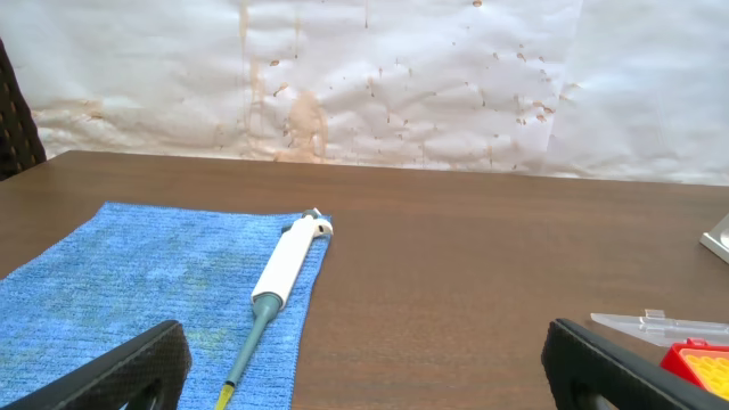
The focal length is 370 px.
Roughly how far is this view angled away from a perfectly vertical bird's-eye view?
approximately 60 deg
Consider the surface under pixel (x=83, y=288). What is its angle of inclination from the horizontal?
approximately 0 deg
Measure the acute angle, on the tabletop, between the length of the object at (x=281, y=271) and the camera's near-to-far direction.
approximately 14 deg
